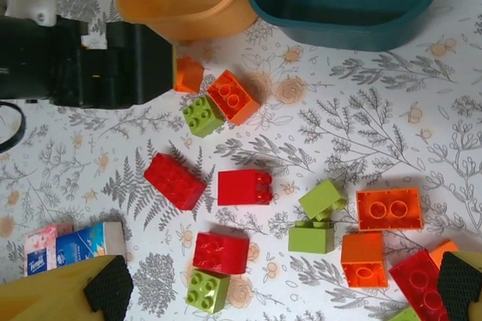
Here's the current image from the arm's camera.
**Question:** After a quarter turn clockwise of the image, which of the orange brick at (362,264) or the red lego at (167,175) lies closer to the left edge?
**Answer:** the orange brick

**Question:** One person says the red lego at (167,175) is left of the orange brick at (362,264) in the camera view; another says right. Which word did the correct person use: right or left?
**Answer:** left

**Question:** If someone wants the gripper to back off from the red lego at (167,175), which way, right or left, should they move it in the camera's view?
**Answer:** right

